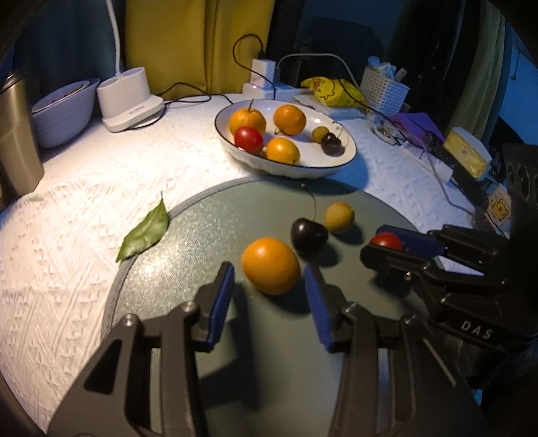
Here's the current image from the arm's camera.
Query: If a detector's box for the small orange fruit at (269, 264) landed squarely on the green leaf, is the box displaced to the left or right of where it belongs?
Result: Left.
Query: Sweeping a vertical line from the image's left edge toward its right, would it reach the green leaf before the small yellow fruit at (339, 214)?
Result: Yes.
